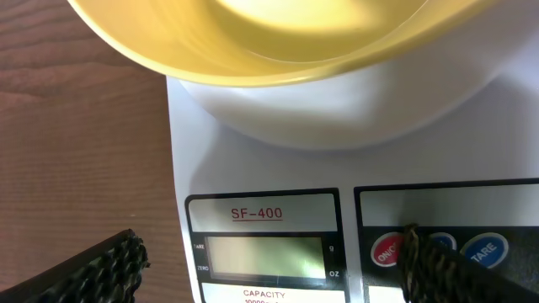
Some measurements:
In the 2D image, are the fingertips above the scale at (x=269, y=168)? no
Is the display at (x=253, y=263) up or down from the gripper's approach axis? down
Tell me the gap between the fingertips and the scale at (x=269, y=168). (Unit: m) 0.031
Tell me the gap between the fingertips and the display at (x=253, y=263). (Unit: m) 0.027
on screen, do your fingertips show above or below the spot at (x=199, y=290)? above
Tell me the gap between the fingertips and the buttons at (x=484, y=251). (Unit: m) 0.072
